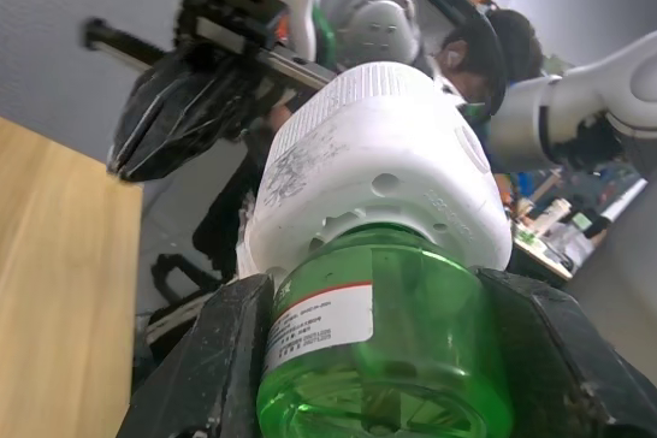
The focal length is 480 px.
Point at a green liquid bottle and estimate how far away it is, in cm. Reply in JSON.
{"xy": [383, 388], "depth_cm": 6.9}
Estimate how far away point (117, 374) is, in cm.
35.0
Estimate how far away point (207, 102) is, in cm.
17.9
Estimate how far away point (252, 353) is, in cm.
7.5
